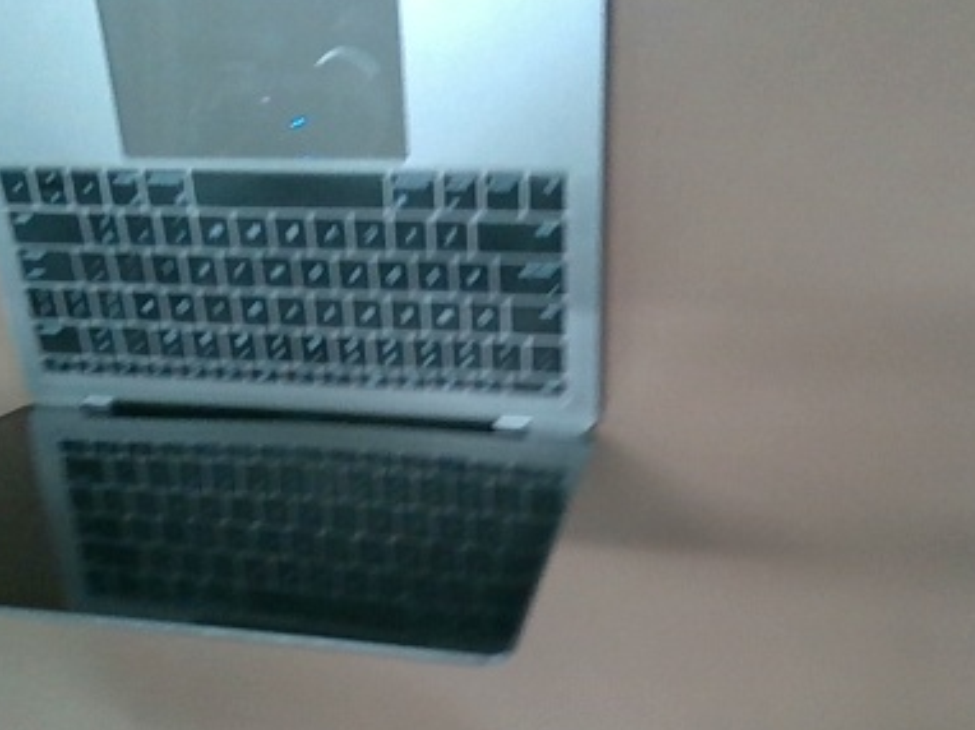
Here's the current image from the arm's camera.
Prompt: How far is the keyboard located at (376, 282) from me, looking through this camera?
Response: about 18.0 inches

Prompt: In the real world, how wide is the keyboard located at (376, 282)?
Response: about 3.8 inches

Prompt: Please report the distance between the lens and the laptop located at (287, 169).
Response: about 17.3 inches

